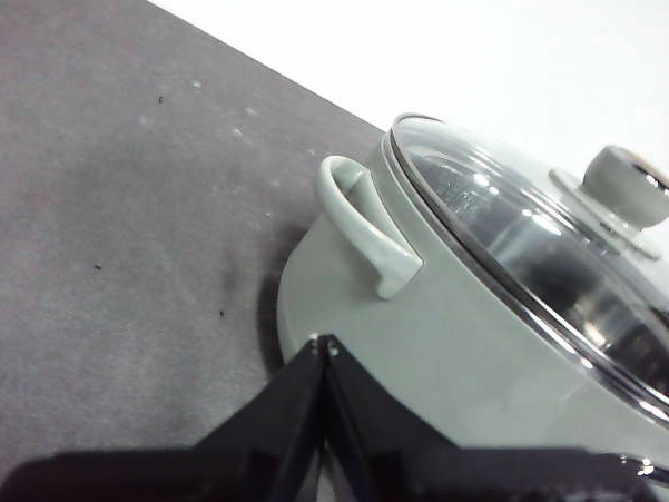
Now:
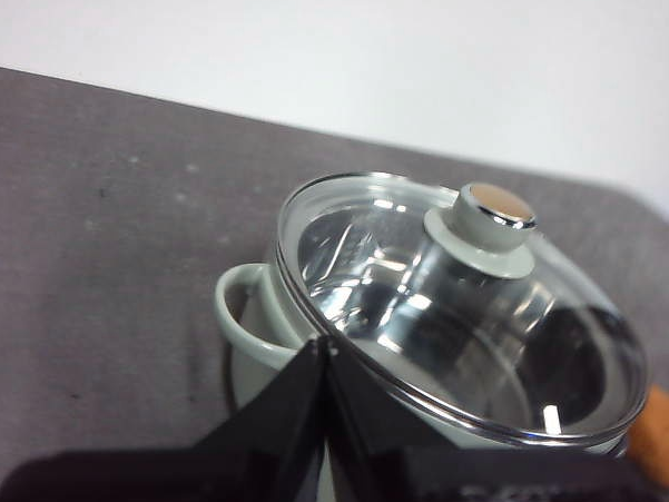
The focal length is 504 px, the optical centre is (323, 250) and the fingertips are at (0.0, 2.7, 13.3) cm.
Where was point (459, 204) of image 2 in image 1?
[603, 158]
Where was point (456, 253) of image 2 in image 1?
[593, 209]
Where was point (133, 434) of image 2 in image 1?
[153, 327]
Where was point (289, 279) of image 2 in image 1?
[404, 177]
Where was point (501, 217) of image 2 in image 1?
[653, 177]
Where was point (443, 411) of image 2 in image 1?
[567, 341]
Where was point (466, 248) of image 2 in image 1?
[600, 209]
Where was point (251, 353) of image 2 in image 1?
[350, 233]
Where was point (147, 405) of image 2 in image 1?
[174, 304]
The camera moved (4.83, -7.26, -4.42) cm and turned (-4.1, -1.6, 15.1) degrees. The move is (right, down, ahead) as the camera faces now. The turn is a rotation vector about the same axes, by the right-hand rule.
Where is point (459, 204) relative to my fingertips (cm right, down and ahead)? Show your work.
In image 1: (603, 158)
Lens distortion: small
Corrected for the turn = (603, 158) rotated by (4.1, 1.6, -15.1) degrees = (588, 44)
Disparity in y = 44 − 204 = -160 px
Pixels from centre = 44 − 250 = -206 px
Depth = (focal length × move down − pixels from centre × move ahead) / disparity = (504 × (-7.26) − (-206) × (-4.42)) / (-160) = (-3659.04 − 910.52) / (-160) = -4569.56 / (-160) = 28.6 cm
Right of the camera = (x − centre x) × depth / focal length = (459 − 323) × 28.6 / 504 = 7.7 cm
Down from the camera = (y − centre y) × depth / focal length = (204 − 250) × 28.6 / 504 = -2.6 cm
Offset = (right, down, depth) − fingertips = (7.7, -2.6, 28.6) − (0.0, 2.7, 13.3) = (7.7, -5.3, 15.3) cm
Is that point where the fingertips would close? no
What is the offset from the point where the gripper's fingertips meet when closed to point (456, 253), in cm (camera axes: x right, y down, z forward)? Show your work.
In image 1: (593, 209)
Lens distortion: small
Corrected for the turn = (593, 209) rotated by (4.1, 1.6, -15.1) degrees = (590, 99)
Disparity in y = 99 − 253 = -154 px
Pixels from centre = 99 − 250 = -151 px
Depth = (focal length × move down − pixels from centre × move ahead) / disparity = (504 × (-7.26) − (-151) × (-4.42)) / (-154) = (-3659.04 − 667.42) / (-154) = -4326.46 / (-154) = 28.1 cm
Right of the camera = (x − centre x) × depth / focal length = (456 − 323) × 28.1 / 504 = 7.4 cm
Down from the camera = (y − centre y) × depth / focal length = (253 − 250) × 28.1 / 504 = 0.2 cm
Offset = (right, down, depth) − fingertips = (7.4, 0.2, 28.1) − (0.0, 2.7, 13.3) = (7.4, -2.5, 14.8) cm
Is that point where the fingertips would close? no
